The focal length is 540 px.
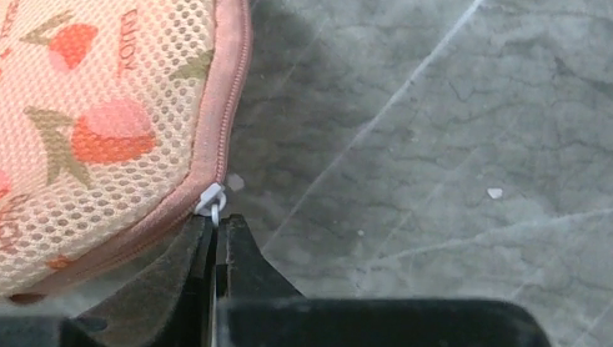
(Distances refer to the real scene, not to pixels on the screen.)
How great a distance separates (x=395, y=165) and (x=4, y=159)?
5.27 inches

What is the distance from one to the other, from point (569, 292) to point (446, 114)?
0.230 ft

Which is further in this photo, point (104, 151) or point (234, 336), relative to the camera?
point (104, 151)

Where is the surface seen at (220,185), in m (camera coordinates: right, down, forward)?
(-0.023, 0.003, 0.142)

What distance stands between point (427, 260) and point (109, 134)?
4.58 inches

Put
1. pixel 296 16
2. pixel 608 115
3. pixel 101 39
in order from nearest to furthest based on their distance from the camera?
pixel 101 39 < pixel 608 115 < pixel 296 16

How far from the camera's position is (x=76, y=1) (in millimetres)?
175

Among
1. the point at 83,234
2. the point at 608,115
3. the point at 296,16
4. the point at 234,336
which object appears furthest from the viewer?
the point at 296,16

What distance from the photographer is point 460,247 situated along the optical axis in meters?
0.19

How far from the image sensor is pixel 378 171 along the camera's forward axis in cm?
20.5

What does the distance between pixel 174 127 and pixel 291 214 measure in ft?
0.27

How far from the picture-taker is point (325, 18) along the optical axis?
0.723 ft

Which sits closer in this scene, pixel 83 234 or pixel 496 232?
pixel 83 234

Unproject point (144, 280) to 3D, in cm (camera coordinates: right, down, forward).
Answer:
(-2.9, 1.9, 9.3)

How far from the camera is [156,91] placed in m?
0.15

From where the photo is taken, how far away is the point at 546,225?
0.19 metres

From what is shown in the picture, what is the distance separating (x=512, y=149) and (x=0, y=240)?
0.17 metres

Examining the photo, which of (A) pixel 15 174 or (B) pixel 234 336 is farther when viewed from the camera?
(A) pixel 15 174

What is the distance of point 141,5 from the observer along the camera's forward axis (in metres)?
0.16

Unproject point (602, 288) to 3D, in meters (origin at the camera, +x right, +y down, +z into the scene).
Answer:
(0.091, 0.036, 0.180)

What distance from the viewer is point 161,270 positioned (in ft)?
0.32

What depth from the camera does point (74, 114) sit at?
154 millimetres

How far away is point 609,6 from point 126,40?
15.8 cm
